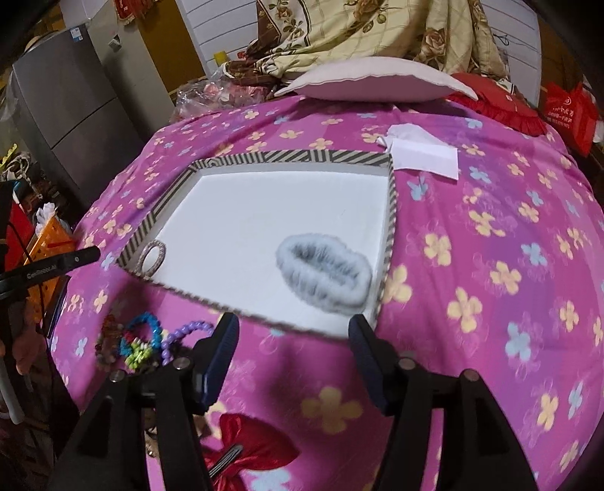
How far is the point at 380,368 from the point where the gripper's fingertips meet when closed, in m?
0.063

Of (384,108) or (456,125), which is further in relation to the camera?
(384,108)

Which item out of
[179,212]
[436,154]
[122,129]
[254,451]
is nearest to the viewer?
[254,451]

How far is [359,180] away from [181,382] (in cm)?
29.1

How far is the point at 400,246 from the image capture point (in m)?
0.210

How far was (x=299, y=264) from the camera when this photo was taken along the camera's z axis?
172 millimetres

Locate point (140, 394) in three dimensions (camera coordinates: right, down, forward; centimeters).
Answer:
(-5.3, 4.8, 5.8)

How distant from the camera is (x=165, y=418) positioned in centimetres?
4.7

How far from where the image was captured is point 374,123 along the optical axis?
15.25 inches

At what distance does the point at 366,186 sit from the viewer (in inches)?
10.79

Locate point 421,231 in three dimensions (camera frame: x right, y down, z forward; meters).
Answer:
(0.138, -0.028, 0.218)

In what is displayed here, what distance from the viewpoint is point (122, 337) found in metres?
0.198

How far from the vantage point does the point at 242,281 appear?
0.236m

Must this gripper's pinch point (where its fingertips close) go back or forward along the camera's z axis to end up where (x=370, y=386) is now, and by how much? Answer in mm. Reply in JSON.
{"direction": "back", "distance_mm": 51}

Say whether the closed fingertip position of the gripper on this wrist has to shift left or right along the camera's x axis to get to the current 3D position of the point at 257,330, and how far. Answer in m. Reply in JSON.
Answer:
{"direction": "left", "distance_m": 0.032}

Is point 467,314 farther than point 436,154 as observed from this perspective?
No

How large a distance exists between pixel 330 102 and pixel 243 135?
0.783 feet

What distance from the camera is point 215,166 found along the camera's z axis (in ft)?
1.203

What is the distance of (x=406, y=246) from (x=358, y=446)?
0.605ft

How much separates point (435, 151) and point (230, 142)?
402 mm

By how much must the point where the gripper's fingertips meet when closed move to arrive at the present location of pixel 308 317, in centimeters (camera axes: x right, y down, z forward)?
(1.4, 1.6, 6.8)

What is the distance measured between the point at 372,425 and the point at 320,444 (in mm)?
42

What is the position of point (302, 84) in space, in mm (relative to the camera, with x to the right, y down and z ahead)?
(22, -353, 372)

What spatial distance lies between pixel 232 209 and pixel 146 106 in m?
1.691

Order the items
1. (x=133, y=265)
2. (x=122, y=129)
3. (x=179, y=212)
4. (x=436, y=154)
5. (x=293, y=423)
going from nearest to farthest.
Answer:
(x=293, y=423) → (x=436, y=154) → (x=133, y=265) → (x=179, y=212) → (x=122, y=129)

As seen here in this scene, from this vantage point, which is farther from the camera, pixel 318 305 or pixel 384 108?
pixel 384 108

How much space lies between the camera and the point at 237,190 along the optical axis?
1.096ft
